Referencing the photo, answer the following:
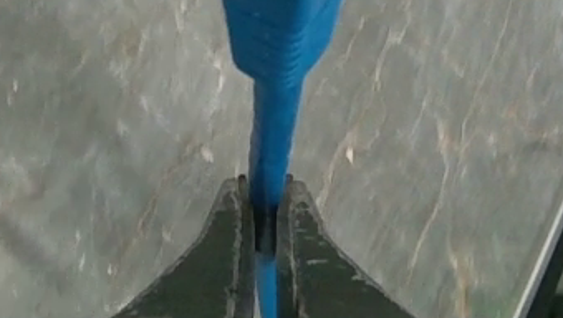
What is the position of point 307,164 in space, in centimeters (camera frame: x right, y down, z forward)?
(1.0, 0.2, 29.4)

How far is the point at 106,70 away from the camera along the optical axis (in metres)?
0.227

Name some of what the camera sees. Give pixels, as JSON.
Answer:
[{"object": "blue cable", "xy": [274, 121]}]

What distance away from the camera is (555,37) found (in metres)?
0.460

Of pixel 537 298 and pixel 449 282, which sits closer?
pixel 449 282

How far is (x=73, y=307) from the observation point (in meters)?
0.220

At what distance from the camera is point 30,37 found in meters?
0.209

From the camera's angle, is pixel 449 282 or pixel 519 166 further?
pixel 519 166

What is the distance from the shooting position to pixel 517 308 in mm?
419

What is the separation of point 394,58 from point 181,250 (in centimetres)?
14.7

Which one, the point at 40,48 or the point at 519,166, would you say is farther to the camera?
the point at 519,166

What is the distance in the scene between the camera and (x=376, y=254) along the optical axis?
1.070 feet

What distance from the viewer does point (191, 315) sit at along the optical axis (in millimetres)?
82

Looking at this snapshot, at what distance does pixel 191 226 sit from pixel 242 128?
4.2cm

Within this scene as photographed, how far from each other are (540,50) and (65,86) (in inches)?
12.87

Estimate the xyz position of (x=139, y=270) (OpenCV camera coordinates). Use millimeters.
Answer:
(-46, 36, 237)

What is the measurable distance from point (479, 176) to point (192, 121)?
0.647 feet

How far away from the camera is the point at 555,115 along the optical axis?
0.458 m
